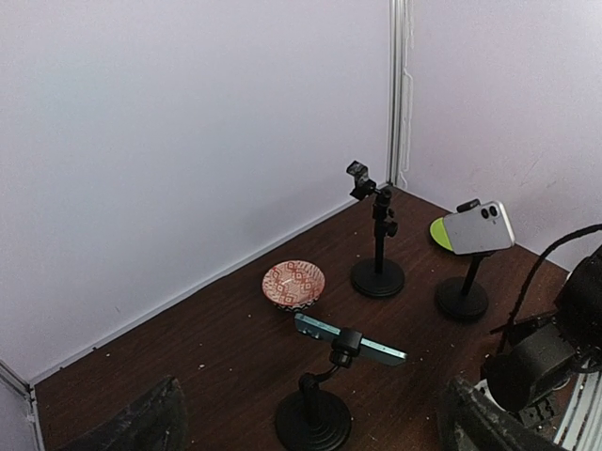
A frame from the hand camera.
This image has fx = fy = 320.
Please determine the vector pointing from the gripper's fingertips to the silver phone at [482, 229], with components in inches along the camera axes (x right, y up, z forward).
(10.1, 2.4, 13.0)
